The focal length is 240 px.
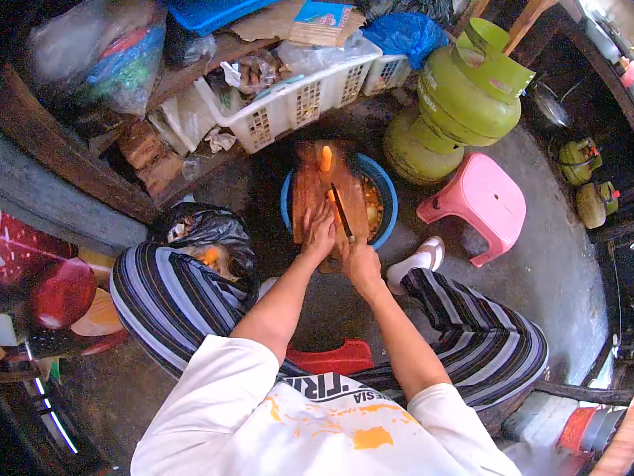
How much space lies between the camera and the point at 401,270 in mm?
619

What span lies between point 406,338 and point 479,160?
0.607 m

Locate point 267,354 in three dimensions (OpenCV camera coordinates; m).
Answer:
(-0.063, 0.142, 0.270)

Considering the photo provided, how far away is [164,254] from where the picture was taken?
27.0cm

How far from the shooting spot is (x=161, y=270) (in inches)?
9.85

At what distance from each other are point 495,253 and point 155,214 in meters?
0.941

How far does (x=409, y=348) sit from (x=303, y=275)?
0.749ft

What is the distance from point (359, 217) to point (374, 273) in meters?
0.201

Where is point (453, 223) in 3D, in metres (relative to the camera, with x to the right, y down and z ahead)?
(0.481, -0.048, 0.765)

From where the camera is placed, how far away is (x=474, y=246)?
746mm

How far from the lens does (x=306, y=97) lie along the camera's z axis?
414 mm

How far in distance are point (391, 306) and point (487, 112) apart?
41.7cm

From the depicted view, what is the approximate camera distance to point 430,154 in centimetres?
60.4

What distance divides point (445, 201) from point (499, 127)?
297 mm

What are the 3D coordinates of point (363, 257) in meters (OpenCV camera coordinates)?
(0.088, 0.037, 0.465)

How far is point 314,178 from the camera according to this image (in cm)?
62.3

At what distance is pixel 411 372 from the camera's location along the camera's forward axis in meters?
0.309

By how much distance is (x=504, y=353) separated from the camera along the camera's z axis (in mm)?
283
